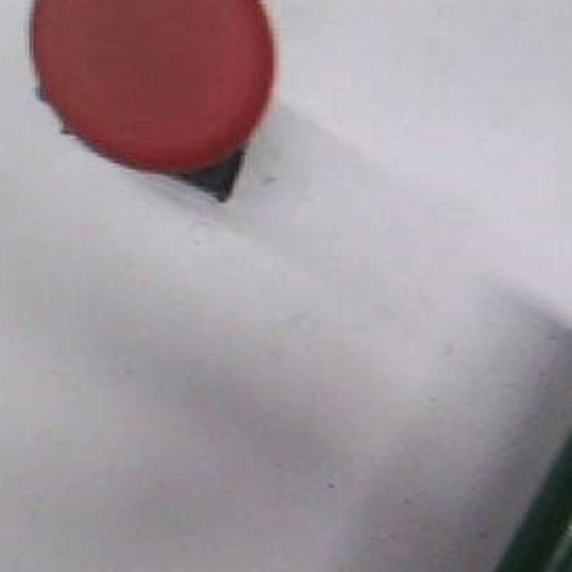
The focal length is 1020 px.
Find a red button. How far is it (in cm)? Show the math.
Pixel: (151, 47)
Opposite edges: (34, 62), (273, 62)
Apparent size = 273 − 34 = 239 px
Real size ≈ 3.7 cm
Distance = focal length × real size / apparent size = 1020 × 3.7 / 239 = 15.8 cm
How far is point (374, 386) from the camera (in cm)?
25.4
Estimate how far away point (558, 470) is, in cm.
20.1
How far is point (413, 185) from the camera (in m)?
0.25
